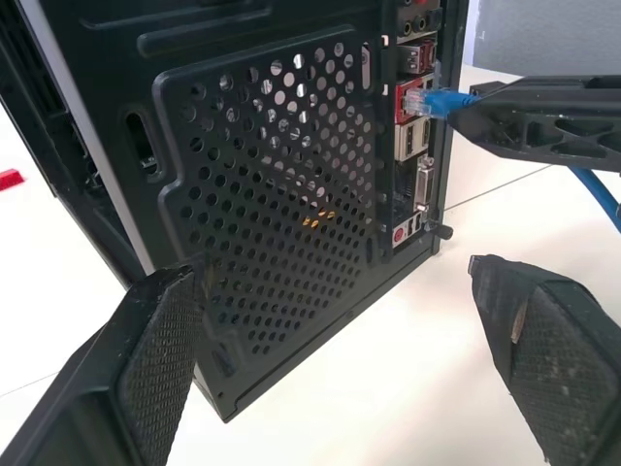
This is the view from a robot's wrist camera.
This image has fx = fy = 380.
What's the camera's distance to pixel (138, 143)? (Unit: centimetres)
12cm.
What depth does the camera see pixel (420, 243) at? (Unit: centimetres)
27cm.
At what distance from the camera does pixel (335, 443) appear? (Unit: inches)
7in.
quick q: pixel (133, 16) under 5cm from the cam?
No.
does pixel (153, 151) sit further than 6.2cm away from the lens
Yes.
